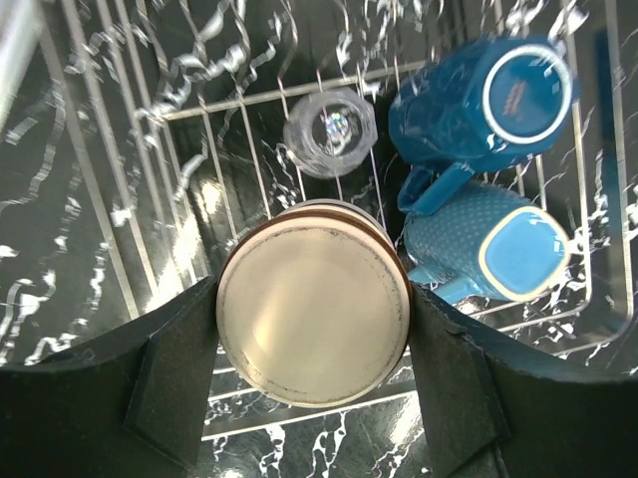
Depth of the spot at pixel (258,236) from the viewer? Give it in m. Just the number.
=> 0.123
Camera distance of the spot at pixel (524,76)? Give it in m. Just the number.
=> 0.194
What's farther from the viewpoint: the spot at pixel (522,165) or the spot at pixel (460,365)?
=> spot at pixel (522,165)
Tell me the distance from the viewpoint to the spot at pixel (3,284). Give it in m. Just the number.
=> 0.326
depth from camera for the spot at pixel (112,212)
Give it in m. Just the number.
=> 0.323
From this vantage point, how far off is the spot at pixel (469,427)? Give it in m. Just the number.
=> 0.089
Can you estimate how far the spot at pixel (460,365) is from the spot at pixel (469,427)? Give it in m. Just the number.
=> 0.014
